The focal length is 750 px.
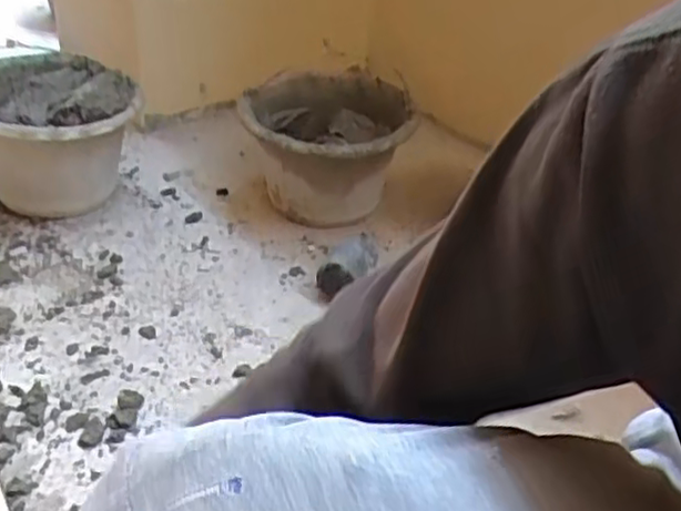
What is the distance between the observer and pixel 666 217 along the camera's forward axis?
0.737 feet

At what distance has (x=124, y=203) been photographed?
1.104 meters

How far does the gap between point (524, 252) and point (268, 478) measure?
0.127 meters

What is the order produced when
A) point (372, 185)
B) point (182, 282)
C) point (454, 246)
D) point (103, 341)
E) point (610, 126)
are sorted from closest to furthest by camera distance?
point (610, 126), point (454, 246), point (103, 341), point (182, 282), point (372, 185)

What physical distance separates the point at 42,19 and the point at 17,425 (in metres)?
1.306

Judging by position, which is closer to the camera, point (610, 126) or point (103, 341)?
point (610, 126)

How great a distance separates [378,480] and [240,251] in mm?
801

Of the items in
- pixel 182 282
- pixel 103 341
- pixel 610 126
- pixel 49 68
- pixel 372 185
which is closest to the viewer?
pixel 610 126

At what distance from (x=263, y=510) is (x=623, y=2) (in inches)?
11.49

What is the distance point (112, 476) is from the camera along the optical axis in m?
0.230

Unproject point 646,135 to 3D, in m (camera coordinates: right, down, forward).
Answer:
(0.090, -0.035, 0.220)

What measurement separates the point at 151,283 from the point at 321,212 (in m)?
0.251

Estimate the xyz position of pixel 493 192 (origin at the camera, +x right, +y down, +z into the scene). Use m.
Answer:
(0.059, -0.024, 0.287)

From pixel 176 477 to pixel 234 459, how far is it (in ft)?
0.056

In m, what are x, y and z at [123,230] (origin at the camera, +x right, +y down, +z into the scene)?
(-0.302, -0.035, 1.035)

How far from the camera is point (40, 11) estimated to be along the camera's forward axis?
5.711 ft

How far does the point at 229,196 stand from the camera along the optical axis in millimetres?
1134

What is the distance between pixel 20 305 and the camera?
0.886m

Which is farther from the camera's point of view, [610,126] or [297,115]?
[297,115]

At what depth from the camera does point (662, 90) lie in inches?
8.54

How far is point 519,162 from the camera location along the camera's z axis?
0.900 feet

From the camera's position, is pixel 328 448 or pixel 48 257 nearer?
pixel 328 448

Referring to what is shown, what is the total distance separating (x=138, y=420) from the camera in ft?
2.466
